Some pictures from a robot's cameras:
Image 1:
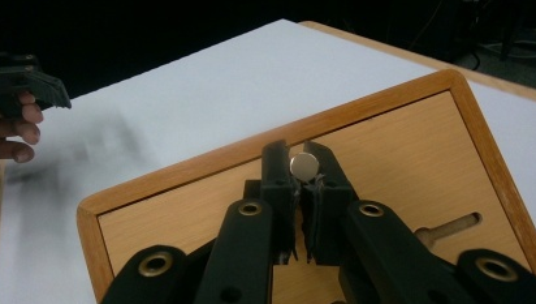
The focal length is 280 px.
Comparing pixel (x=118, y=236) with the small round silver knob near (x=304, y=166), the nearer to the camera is the small round silver knob near (x=304, y=166).
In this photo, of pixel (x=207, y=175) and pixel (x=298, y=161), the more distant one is pixel (x=207, y=175).
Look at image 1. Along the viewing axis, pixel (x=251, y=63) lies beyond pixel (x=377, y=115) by 0.330 meters.
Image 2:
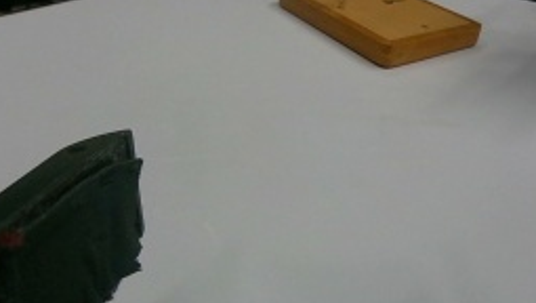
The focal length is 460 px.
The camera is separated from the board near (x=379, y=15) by 0.400 meters.
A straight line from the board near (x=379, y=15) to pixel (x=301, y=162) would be 0.207 meters long.
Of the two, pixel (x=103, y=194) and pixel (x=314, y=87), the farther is pixel (x=314, y=87).
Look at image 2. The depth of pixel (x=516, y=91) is 0.335 meters.
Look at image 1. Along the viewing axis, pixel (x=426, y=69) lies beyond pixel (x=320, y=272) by 0.267 meters.
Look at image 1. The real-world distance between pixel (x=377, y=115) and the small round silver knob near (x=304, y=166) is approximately 0.054 meters.
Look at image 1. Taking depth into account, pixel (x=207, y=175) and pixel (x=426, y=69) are 0.363 meters apart.
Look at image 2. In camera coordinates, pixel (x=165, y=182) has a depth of 0.248 meters.
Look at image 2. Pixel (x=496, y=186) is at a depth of 0.245 meters.
